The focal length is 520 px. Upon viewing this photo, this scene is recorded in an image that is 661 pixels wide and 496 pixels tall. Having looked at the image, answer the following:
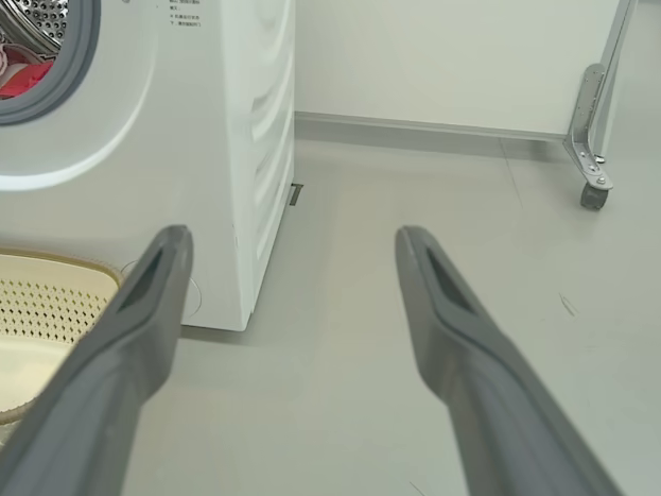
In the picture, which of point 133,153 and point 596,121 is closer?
point 133,153

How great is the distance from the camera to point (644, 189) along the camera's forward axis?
3.812 feet

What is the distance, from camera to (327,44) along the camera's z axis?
1069mm

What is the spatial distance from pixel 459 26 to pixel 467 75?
103 millimetres

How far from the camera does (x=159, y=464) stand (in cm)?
57.5

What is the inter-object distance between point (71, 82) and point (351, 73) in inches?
27.30

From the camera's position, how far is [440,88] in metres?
1.117

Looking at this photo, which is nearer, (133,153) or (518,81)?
(133,153)

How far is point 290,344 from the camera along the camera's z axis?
73.5 cm

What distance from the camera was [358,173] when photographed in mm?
1142

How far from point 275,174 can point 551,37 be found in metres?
0.614

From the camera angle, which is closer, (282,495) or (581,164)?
(282,495)

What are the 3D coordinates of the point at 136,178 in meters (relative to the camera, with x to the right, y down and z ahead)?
(-0.213, -0.076, 0.564)

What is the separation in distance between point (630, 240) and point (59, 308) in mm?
965

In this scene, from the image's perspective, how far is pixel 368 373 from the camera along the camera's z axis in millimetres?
710

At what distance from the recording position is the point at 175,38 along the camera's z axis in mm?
470

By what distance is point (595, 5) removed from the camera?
1.000m

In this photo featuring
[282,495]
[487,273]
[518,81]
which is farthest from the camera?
[518,81]

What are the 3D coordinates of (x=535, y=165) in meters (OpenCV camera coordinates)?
(0.454, -0.186, 1.224)

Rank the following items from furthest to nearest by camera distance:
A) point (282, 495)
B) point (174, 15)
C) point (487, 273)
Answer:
point (487, 273), point (282, 495), point (174, 15)

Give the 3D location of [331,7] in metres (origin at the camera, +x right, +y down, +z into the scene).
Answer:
(0.003, -0.469, 1.026)

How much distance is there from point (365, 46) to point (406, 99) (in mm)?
145

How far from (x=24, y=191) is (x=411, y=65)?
0.788 metres
